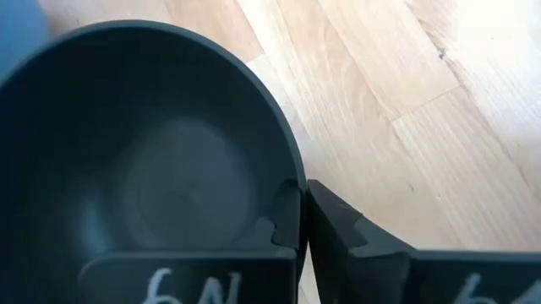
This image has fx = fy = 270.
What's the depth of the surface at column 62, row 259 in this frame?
13.0 cm from the camera.
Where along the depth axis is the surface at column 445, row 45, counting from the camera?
17.0 cm.
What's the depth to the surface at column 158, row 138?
Looks like 14.2 cm.
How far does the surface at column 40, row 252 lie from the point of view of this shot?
Looks like 12.5 cm.
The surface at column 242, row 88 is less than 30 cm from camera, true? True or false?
True.
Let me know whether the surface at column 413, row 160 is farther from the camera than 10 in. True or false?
False.
